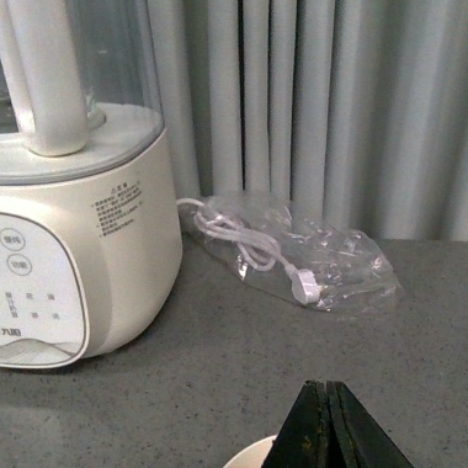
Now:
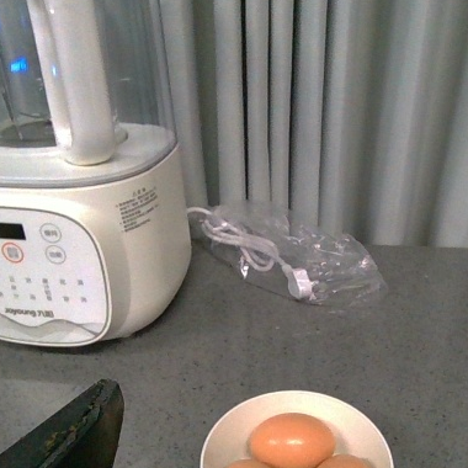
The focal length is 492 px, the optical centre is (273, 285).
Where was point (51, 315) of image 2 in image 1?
[17, 334]
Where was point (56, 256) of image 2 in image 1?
[20, 267]
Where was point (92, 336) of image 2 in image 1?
[68, 357]
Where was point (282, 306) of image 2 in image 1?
[286, 312]
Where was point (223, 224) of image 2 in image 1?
[218, 217]
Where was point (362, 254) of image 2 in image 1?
[375, 253]
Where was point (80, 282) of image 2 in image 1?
[51, 296]
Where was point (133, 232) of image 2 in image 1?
[113, 235]
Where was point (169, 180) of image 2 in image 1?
[155, 172]
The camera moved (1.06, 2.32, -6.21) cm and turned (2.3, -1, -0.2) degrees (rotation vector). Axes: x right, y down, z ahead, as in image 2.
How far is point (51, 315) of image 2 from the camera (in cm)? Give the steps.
In image 1: (17, 334)
Lens distortion: small
Corrected for the turn = (17, 334) rotated by (-2.3, 1, 0.2) degrees = (26, 353)
Parallax in y = 353 − 315 = 38 px
Pixels from centre = 353 − 285 = 68 px
Depth = (focal length × move down − pixels from centre × move ahead) ÷ parallax = (492 × 2.32 − 68 × (-6.21)) ÷ 38 = (1141.44 − (-422.28)) ÷ 38 = 1563.72 ÷ 38 = 41.2 cm
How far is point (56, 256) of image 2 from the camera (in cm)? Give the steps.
In image 1: (20, 267)
Lens distortion: small
Corrected for the turn = (20, 267) rotated by (-2.3, 1, 0.2) degrees = (31, 286)
Parallax in y = 286 − 256 = 30 px
Pixels from centre = 286 − 285 = 1 px
Depth = (focal length × move down − pixels from centre × move ahead) ÷ parallax = (492 × 2.32 − 1 × (-6.21)) ÷ 30 = (1141.44 − (-6.21)) ÷ 30 = 1147.65 ÷ 30 = 38.3 cm
